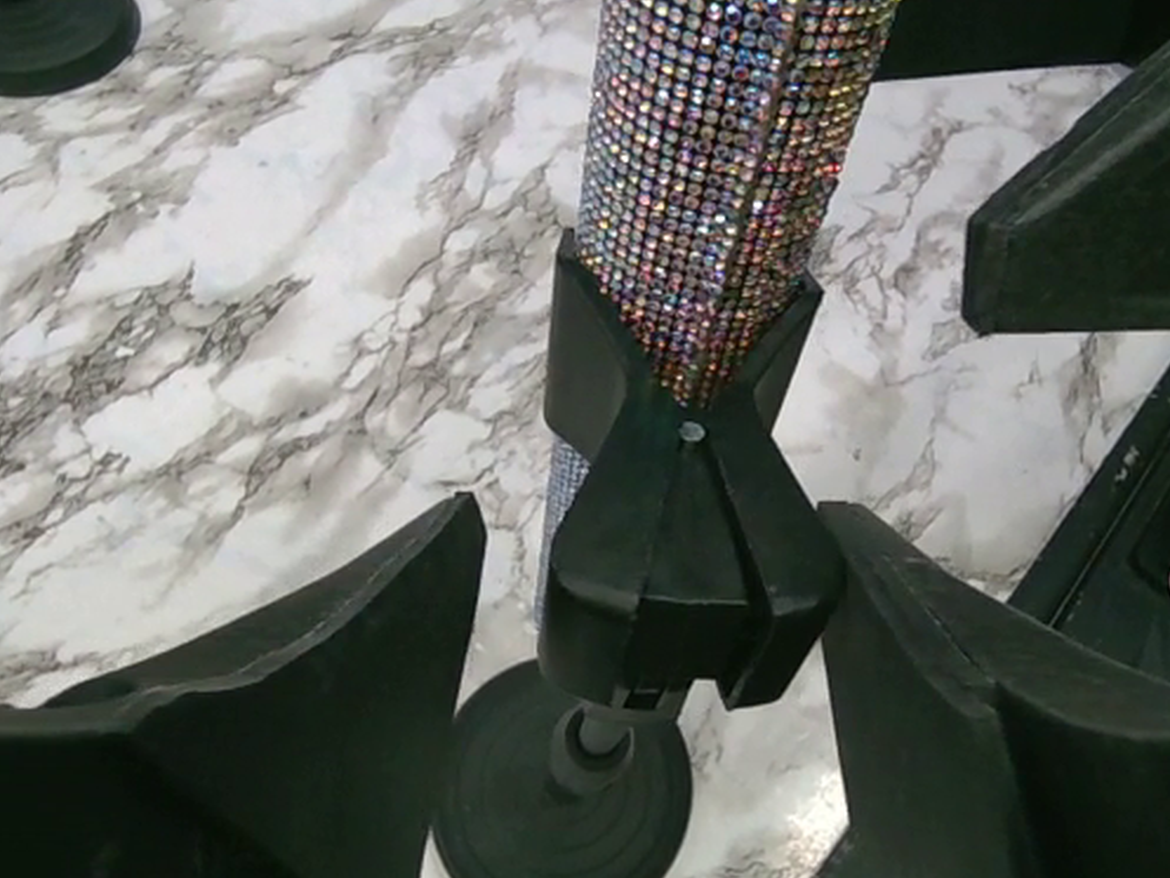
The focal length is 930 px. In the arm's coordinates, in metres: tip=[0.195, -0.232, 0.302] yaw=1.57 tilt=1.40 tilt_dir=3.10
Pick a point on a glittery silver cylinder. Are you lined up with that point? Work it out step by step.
Glittery silver cylinder: at (747, 8)
Where the gripper would land, going straight down: (654, 525)
Gap right in the image ≈ -0.002 m
Gap up in the image ≈ 0.033 m
Image right, in the arm's axes = (cos(yaw), sin(yaw)) = (cos(1.57), sin(1.57)) = (0.001, 1.000)
Image up, in the arm's axes = (-sin(yaw), cos(yaw)) = (-1.000, 0.001)
Move = gap right × image right + gap up × image up = -0.002 × (0.001, 1.000) + 0.033 × (-1.000, 0.001) = (-0.033, -0.002) m
Target = tip + move = (0.195, -0.232) + (-0.033, -0.002) = (0.162, -0.234) m
Length of the move = √((-0.033)² + (-0.002)²) = 0.033 m
Lined up (within 0.02 m)? 0.033 ≥ 0.02, so no
